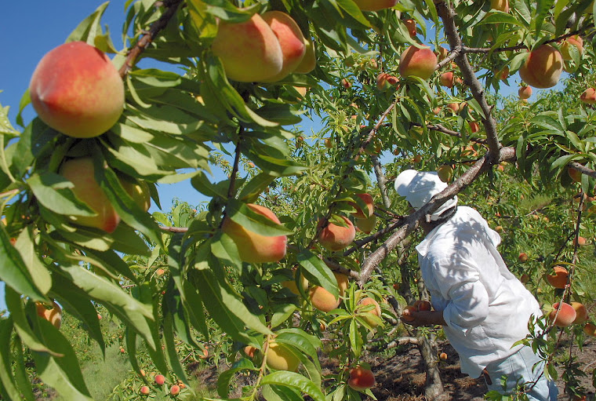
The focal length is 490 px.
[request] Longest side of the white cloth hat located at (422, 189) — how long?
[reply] 28 cm
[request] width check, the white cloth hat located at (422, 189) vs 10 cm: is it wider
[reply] yes
